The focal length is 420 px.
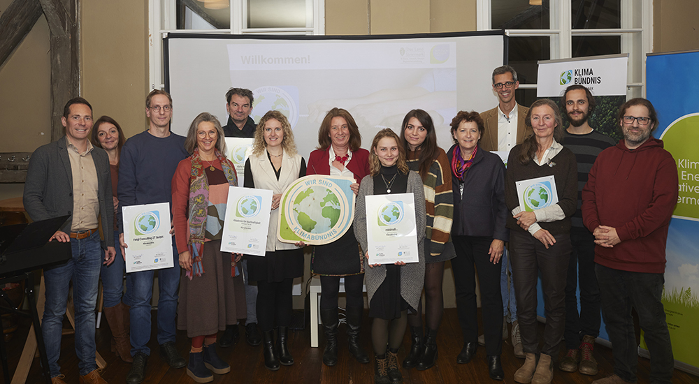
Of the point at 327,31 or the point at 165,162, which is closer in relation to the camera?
the point at 165,162

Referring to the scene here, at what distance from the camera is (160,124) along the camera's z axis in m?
3.03

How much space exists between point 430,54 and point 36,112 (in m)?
4.15

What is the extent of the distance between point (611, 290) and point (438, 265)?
1101 millimetres

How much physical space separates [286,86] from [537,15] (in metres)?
2.83

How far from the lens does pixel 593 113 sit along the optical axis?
11.6 feet

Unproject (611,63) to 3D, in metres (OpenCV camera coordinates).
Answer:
(2.19, -1.07, 3.50)

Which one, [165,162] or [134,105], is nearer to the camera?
[165,162]

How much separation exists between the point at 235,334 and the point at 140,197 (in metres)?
1.44

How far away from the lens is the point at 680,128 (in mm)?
2951

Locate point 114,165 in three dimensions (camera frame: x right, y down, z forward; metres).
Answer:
(-1.90, -0.21, 3.38)

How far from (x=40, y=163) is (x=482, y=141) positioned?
323cm

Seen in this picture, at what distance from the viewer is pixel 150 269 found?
290 cm

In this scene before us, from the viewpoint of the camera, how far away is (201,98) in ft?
13.5

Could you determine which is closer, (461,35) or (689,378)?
(689,378)

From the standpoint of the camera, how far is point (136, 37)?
14.2 feet

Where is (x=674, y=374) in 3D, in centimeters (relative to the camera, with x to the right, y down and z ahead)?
(227, 127, 291)

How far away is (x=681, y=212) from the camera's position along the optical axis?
296 centimetres

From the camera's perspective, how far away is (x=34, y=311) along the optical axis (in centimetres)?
242

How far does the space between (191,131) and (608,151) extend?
277 centimetres

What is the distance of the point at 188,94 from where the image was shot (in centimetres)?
411
